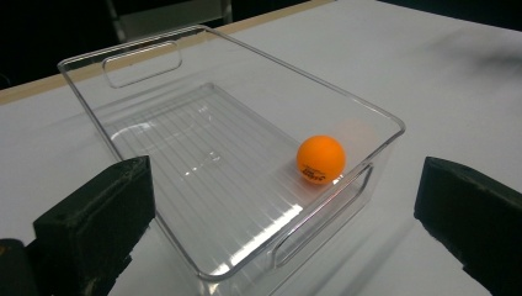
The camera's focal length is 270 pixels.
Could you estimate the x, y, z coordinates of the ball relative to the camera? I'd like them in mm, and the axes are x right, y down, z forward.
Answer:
47, 10, 210
